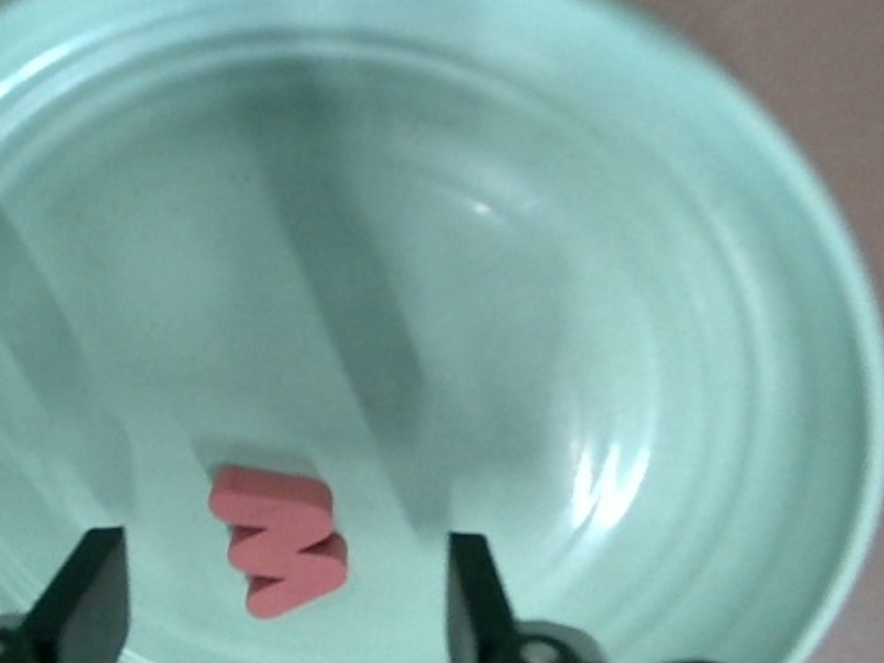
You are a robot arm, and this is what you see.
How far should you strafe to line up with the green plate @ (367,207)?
right by 15mm

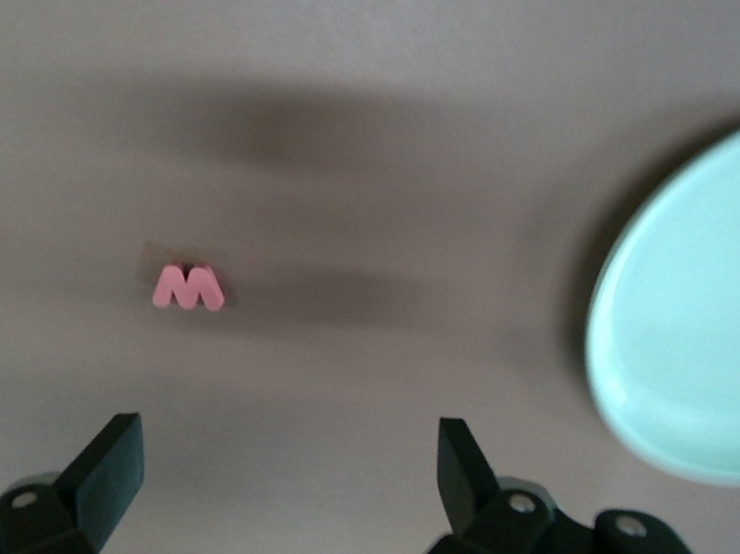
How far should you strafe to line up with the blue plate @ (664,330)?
right by 186mm

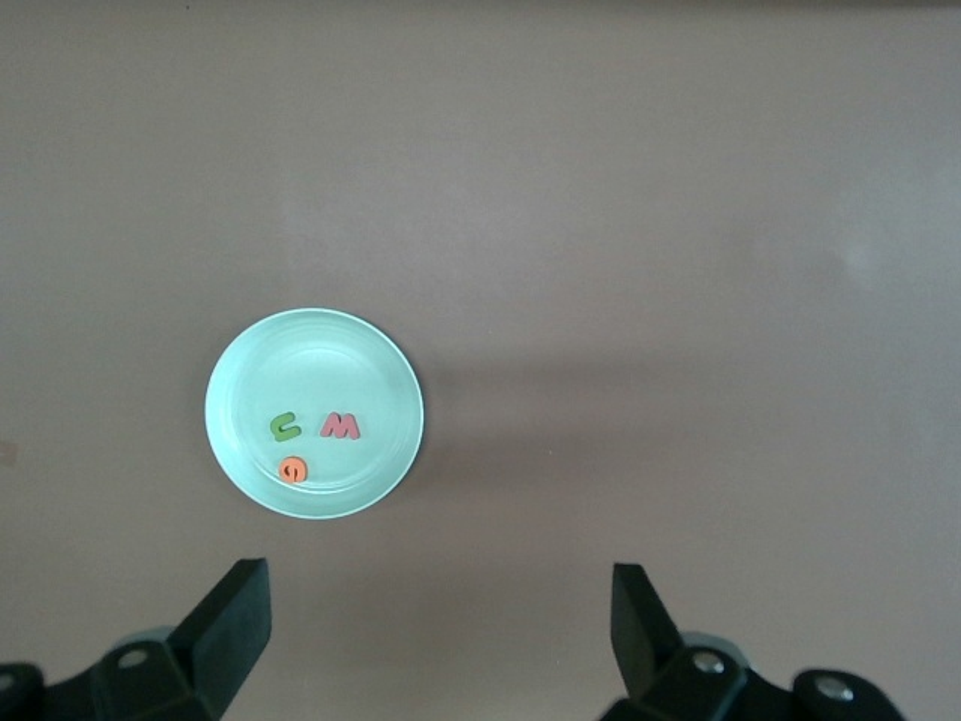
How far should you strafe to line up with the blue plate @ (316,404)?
left by 146mm

